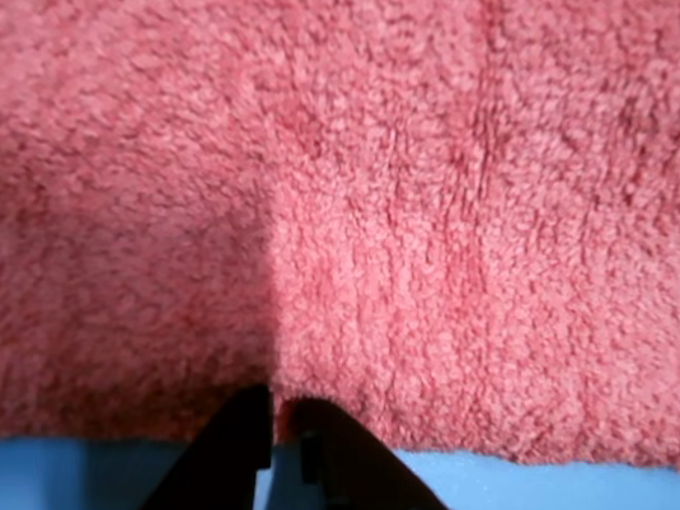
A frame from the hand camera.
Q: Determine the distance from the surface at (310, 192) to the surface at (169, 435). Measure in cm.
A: Around 4.7 cm, point to point.
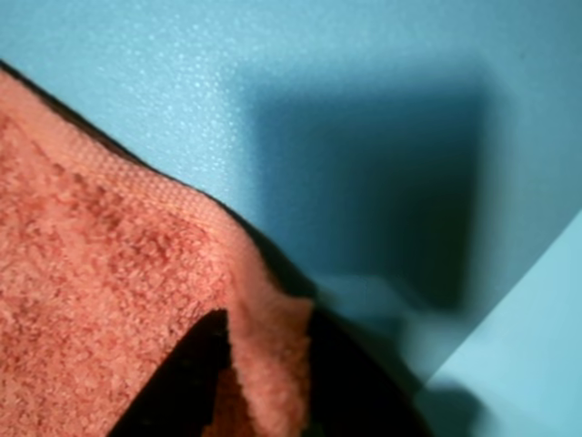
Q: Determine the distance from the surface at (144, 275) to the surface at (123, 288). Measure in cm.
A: Around 0.5 cm, point to point.
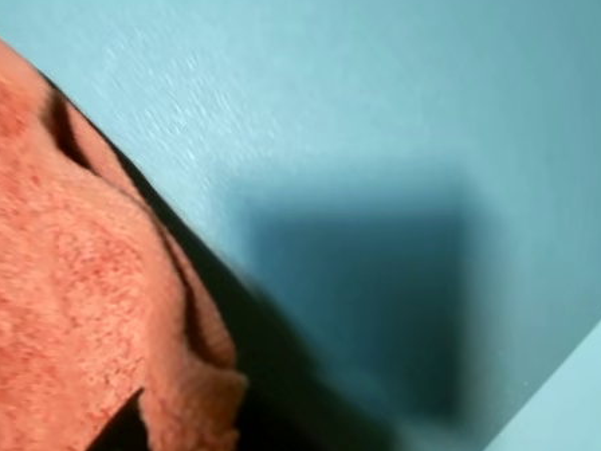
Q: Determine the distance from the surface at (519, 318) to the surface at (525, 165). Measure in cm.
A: Around 3.0 cm, point to point.
